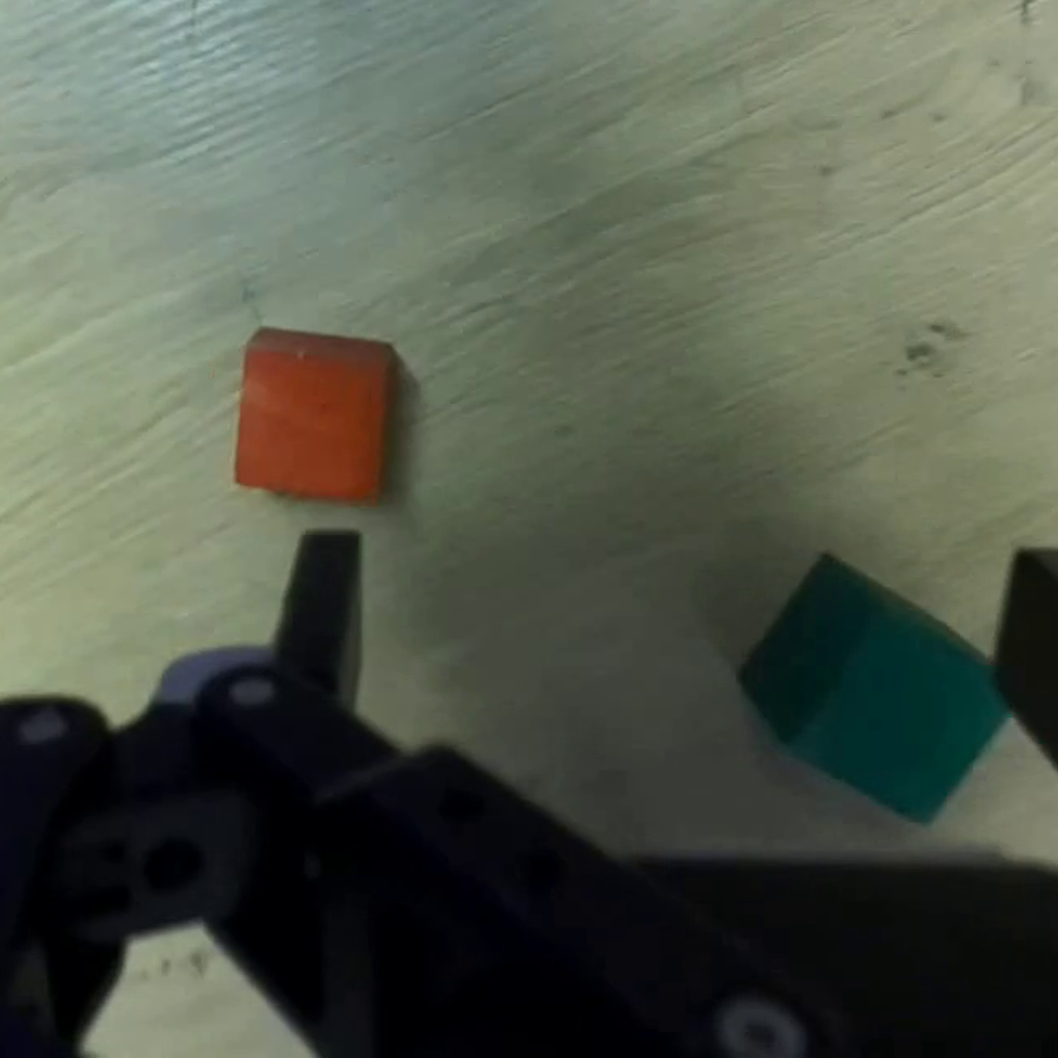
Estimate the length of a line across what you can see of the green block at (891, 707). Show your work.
Actual size ~ 6.8 cm
Edges: (774, 622), (972, 766)
Size in pixels = sqrt((972 - 774)**2 + (766 - 622)**2) = 245 px
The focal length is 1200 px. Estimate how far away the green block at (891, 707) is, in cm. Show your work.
Depth = focal length * actual size / size in pixels = 1200 * 6.8 / 245 = 33.3 cm
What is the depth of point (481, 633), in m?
0.376
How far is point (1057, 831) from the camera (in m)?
0.406
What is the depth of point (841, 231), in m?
0.355
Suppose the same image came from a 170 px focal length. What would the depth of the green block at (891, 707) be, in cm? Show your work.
Depth = focal length * actual size / size in pixels = 170 * 6.8 / 245 = 4.7 cm
